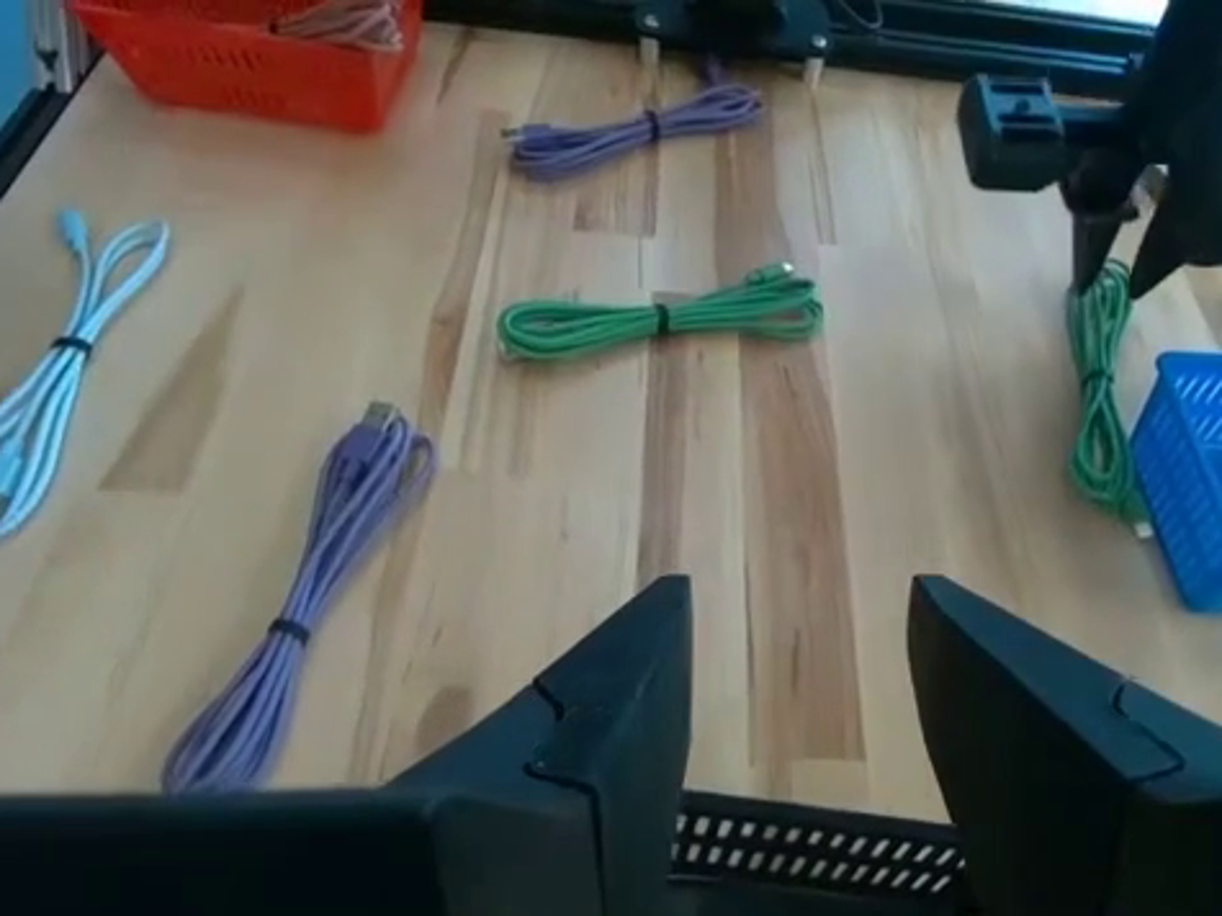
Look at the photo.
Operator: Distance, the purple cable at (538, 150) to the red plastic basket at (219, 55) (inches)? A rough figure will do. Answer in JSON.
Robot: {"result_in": 6}
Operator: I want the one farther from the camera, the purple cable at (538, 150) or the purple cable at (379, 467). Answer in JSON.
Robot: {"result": "purple cable at (538, 150)"}
